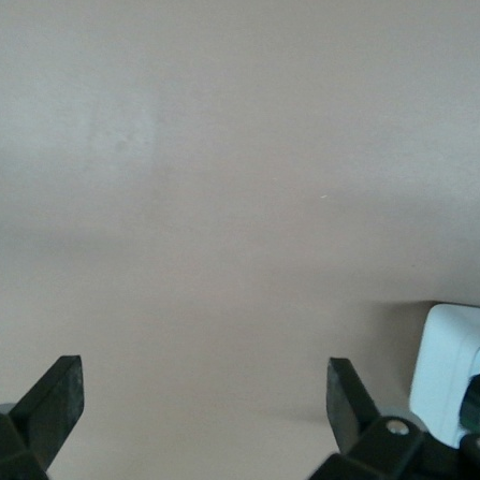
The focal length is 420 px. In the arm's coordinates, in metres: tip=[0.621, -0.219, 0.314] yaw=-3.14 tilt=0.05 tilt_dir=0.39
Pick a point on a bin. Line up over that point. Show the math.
Bin: at (441, 374)
Spot straight below the gripper: (234, 251)
Gap right in the image ≈ 0.206 m
Gap up in the image ≈ -0.113 m
Image right, in the arm's axes = (cos(yaw), sin(yaw)) = (cos(-3.14), sin(-3.14)) = (-1.000, -0.002)
Image up, in the arm's axes = (-sin(yaw), cos(yaw)) = (0.002, -1.000)
Move = gap right × image right + gap up × image up = 0.206 × (-1.000, -0.002) + (-0.113) × (0.002, -1.000) = (-0.206, 0.113) m
Goal = tip + move = (0.621, -0.219) + (-0.206, 0.113) = (0.415, -0.106) m
Length of the move = √((-0.206)² + 0.113²) = 0.235 m
Lined up before moving (within 0.02 m)? 0.235 ≥ 0.02, so no
